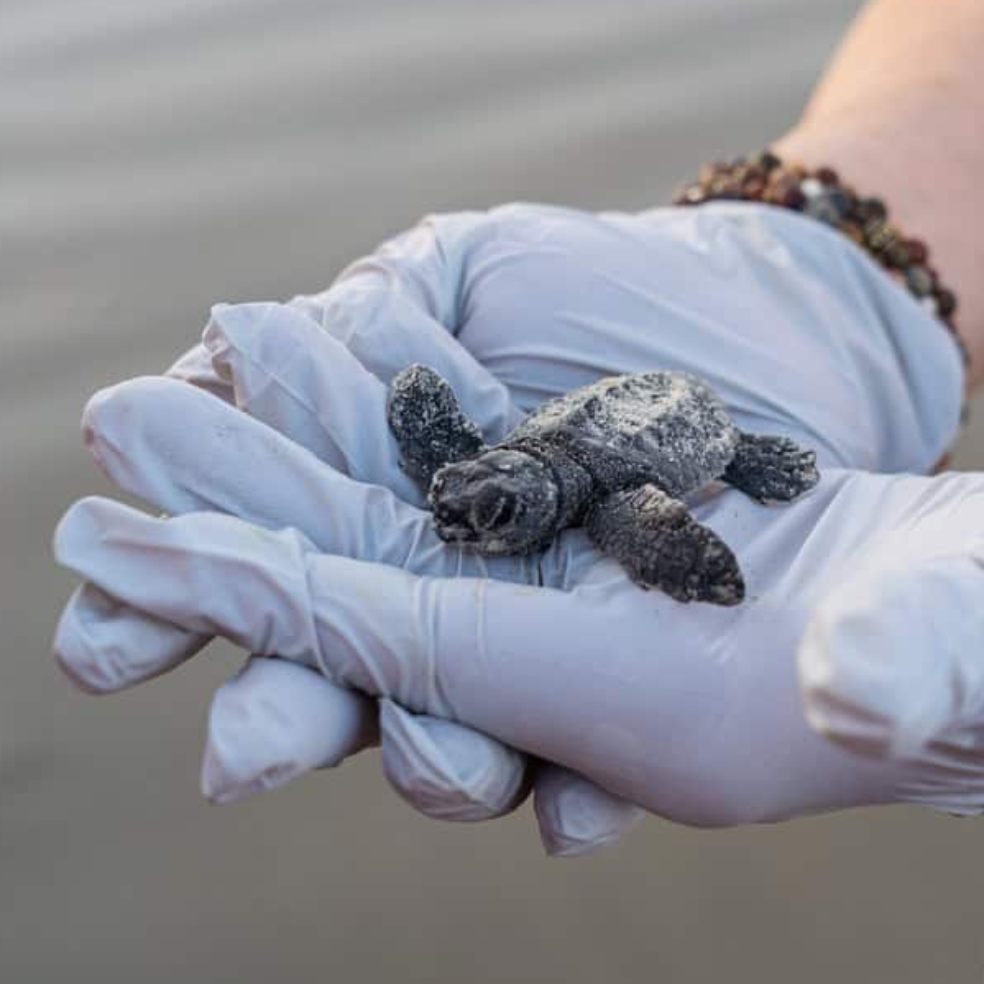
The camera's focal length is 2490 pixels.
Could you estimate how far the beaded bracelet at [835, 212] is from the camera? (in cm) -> Somewhere near 53.6 cm.
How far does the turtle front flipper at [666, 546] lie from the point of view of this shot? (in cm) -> It's about 42.9 cm away.
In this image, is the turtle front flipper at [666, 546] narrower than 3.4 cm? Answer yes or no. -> Yes.
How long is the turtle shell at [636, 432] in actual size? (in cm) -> Probably 4.0 cm.
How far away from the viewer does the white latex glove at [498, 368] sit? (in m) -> About 0.503 m.
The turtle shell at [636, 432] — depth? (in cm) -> Close to 44.7 cm.
